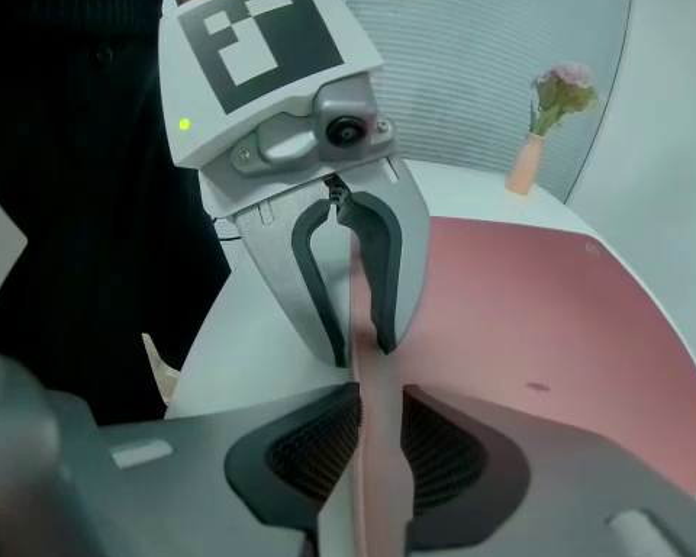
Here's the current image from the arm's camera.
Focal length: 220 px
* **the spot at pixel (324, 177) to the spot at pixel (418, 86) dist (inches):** 29
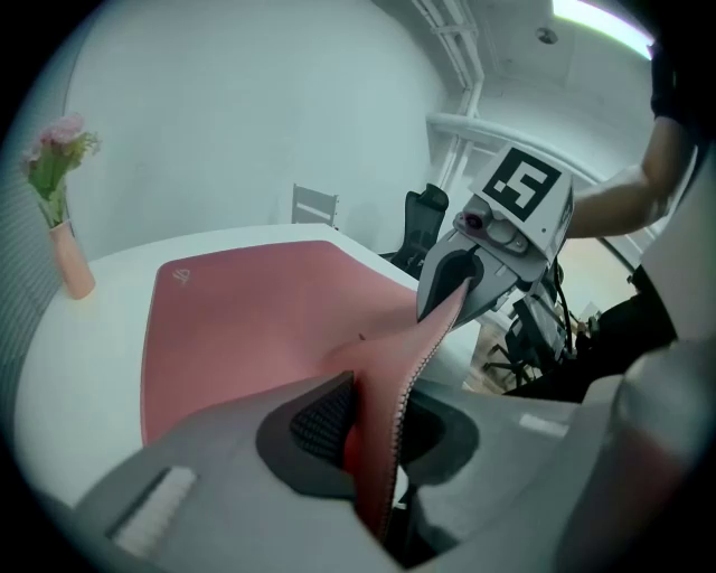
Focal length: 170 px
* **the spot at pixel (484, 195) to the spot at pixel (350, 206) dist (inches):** 62
